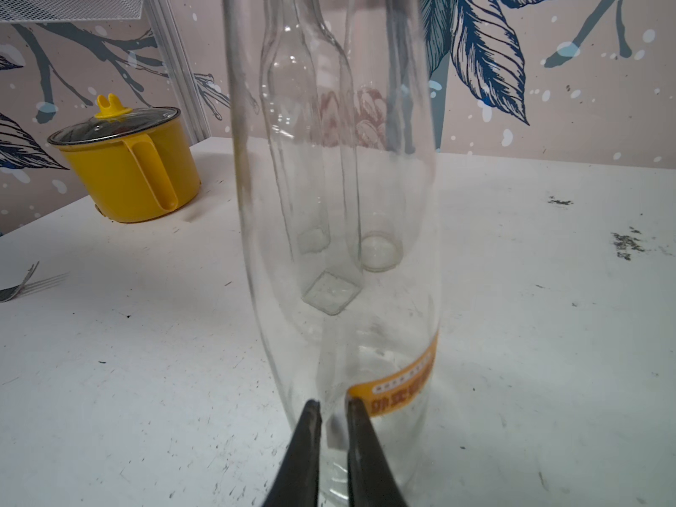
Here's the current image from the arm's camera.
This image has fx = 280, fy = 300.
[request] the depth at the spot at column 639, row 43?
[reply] Roughly 40.2 centimeters
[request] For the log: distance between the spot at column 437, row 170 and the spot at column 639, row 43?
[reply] Roughly 30.1 centimeters
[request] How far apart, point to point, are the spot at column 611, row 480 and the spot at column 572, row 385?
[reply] Roughly 5.4 centimeters
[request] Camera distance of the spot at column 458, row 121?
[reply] Roughly 54.1 centimeters
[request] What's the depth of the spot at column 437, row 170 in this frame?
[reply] Roughly 49.4 centimeters
